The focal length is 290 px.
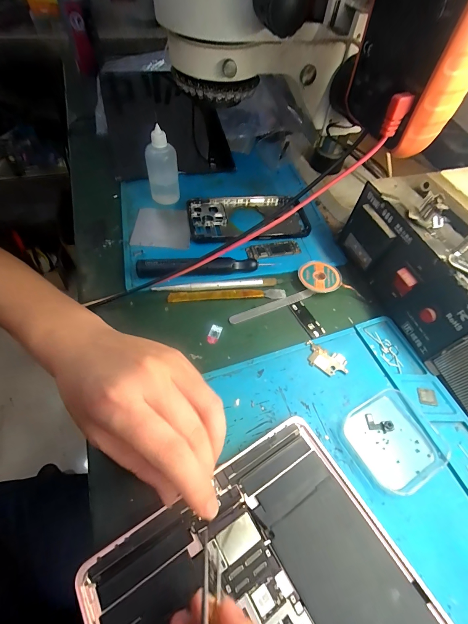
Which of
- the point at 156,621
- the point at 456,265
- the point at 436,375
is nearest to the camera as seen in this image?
the point at 156,621

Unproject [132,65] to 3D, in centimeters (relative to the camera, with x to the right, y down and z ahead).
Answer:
(-17.3, -41.8, 49.2)

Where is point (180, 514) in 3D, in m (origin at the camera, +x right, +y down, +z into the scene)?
(-0.034, 0.132, 0.184)

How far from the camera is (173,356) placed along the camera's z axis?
19.9 centimetres

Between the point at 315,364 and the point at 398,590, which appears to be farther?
the point at 315,364

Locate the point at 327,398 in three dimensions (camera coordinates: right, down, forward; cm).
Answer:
(7.9, 7.4, 24.1)

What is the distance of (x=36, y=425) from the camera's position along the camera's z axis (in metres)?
0.889

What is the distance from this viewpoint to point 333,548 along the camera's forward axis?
18.1 cm

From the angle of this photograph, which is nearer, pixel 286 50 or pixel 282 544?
pixel 282 544

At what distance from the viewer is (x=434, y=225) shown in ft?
0.785

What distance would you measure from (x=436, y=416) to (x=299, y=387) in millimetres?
115

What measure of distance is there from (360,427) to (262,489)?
92 millimetres

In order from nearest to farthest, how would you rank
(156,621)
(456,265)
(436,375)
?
(156,621)
(456,265)
(436,375)

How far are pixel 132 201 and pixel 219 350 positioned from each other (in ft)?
0.786

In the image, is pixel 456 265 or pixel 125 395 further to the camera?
pixel 456 265

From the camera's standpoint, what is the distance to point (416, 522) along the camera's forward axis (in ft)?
0.639

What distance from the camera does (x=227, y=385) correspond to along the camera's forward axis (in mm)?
240

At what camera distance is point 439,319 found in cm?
23.4

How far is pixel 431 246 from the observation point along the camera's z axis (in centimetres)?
23.0

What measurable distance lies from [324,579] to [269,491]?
0.055 meters

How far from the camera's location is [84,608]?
6.17 inches

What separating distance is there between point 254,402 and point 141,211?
0.267m

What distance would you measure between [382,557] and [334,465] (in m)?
0.056
